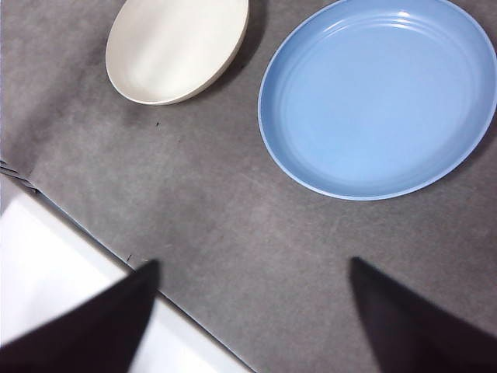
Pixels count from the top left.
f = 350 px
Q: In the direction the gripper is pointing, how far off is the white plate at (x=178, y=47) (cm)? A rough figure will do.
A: 36 cm
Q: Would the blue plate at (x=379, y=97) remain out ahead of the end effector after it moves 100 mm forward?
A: Yes
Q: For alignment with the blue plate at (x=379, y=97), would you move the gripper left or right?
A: Right
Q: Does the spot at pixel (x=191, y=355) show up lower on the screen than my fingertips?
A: Yes
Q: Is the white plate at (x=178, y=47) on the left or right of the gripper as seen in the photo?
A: Left
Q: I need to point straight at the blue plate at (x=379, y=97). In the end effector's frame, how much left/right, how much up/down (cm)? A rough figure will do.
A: Right 12 cm, up 3 cm
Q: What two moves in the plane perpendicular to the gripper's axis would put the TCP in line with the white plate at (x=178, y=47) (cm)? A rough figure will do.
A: Left 9 cm, up 7 cm
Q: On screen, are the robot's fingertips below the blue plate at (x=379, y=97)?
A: Yes
